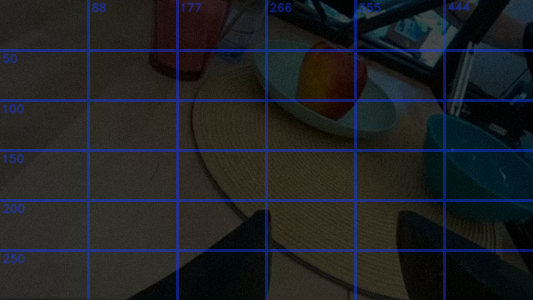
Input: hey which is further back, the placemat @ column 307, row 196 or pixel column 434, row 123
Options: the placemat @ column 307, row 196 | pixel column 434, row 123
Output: pixel column 434, row 123
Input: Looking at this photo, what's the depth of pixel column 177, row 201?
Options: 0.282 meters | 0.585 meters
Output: 0.282 meters
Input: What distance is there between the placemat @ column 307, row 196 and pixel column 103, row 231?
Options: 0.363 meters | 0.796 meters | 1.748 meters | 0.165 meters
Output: 0.165 meters
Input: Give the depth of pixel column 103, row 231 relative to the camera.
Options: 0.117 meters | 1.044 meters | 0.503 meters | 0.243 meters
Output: 0.243 meters
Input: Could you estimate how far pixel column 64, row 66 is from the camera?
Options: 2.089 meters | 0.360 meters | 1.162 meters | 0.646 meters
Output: 0.360 meters
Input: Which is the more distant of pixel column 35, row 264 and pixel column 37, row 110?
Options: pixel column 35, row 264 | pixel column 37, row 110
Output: pixel column 37, row 110
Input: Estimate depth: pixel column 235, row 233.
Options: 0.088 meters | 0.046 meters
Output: 0.088 meters
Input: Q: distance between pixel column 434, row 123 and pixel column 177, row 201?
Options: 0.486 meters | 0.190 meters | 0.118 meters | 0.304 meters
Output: 0.304 meters
